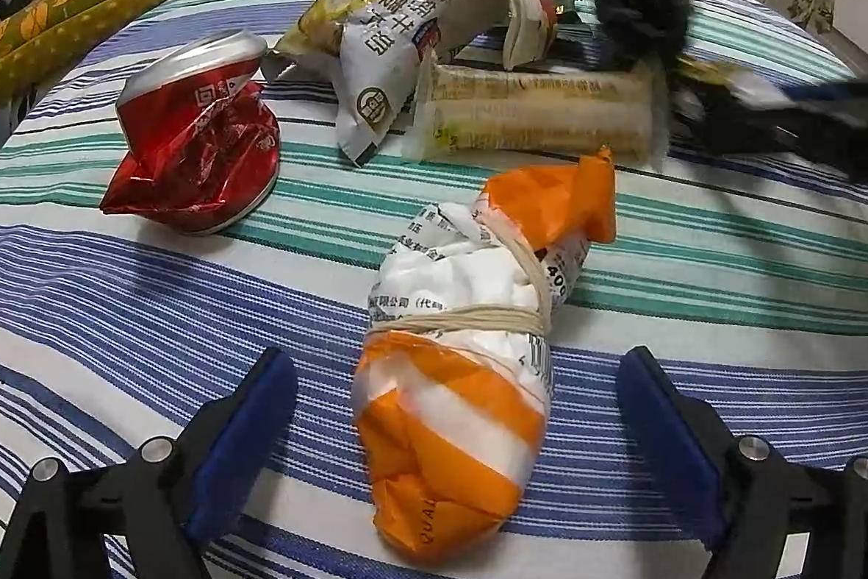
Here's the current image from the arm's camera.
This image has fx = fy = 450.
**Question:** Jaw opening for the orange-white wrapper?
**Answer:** Roughly 4.2 cm.

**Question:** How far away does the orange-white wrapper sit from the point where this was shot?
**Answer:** Roughly 8.1 cm.

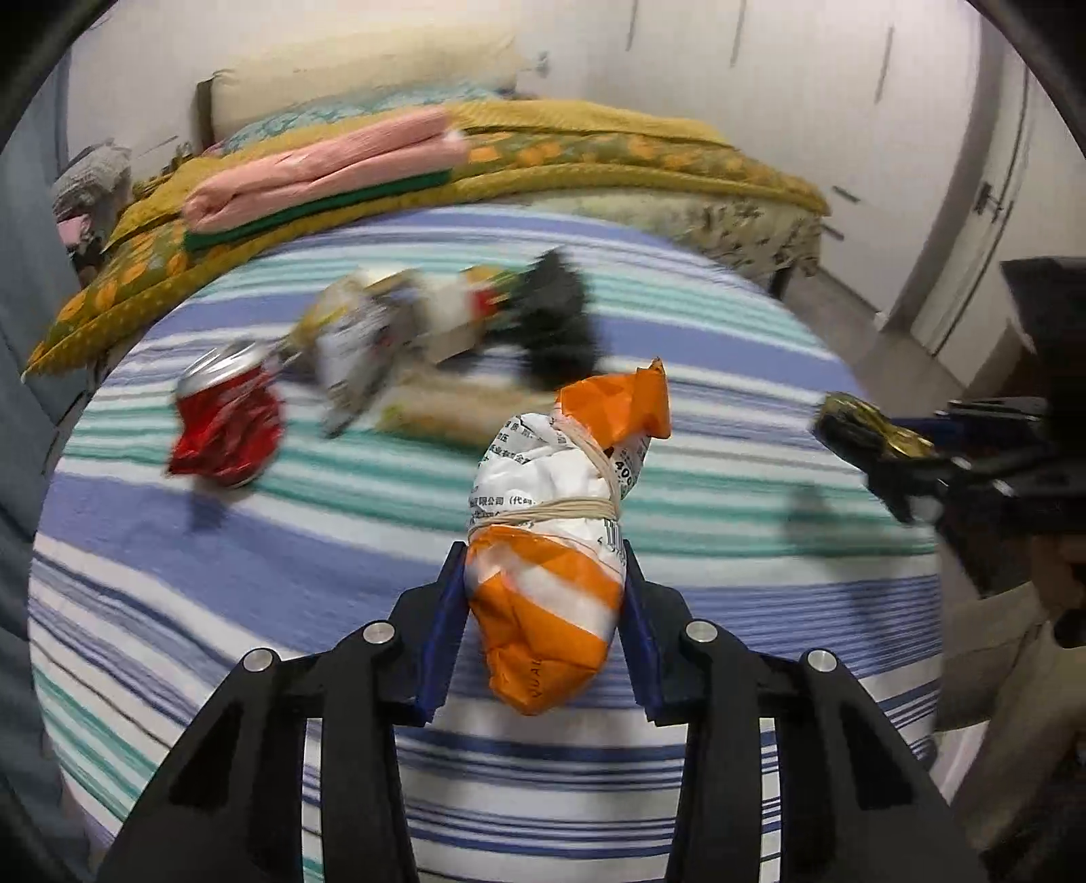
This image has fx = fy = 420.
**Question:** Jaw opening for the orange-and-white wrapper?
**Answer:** Roughly 4.3 cm.

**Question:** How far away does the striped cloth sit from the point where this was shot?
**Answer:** Roughly 17.1 cm.

